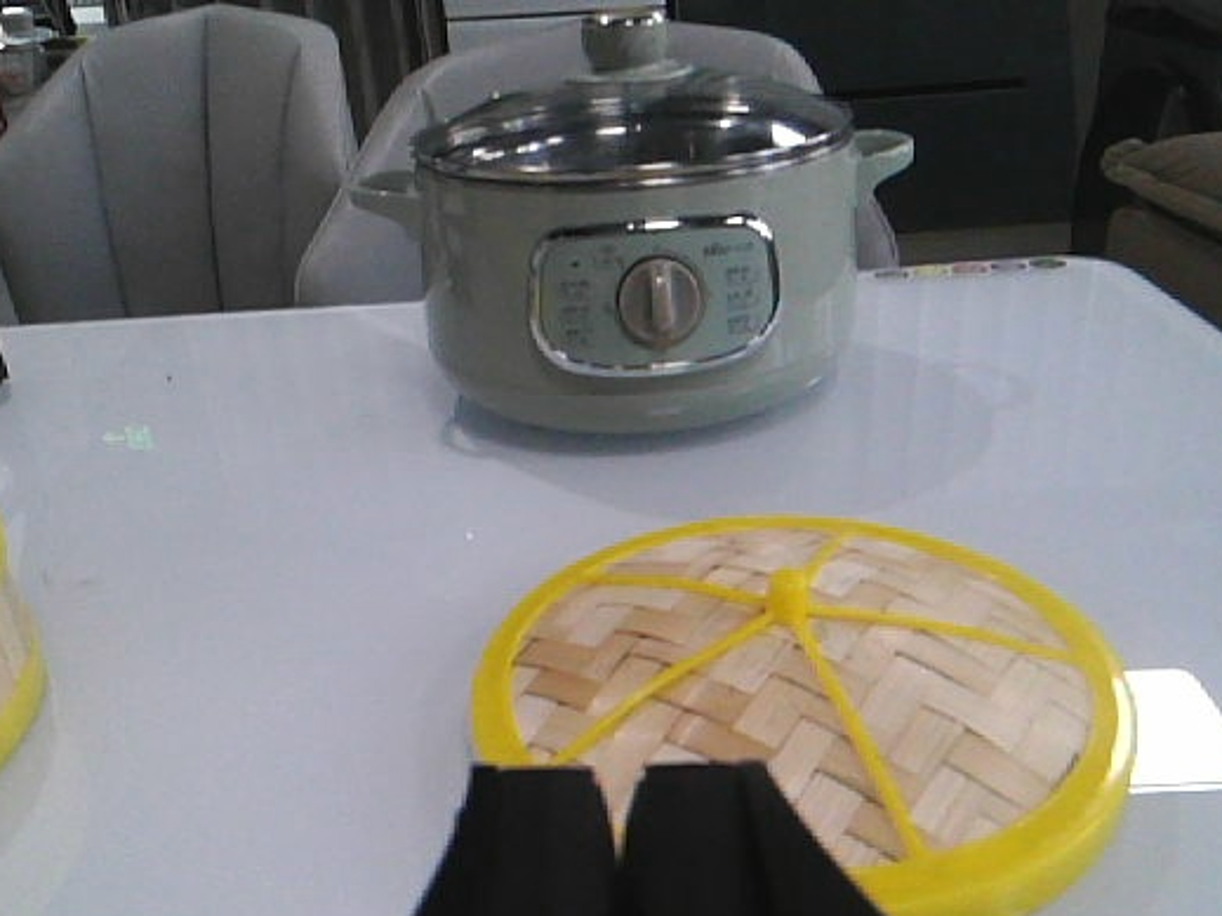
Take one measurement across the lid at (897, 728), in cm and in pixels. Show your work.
Actual size ≈ 21.6 cm
Edge pixels: (536, 591), (1117, 812)
Size in the image = √((1117 - 536)² + (812 - 591)²) = 622 px
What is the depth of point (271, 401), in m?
0.704
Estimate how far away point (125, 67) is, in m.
1.373
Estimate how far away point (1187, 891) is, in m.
0.328
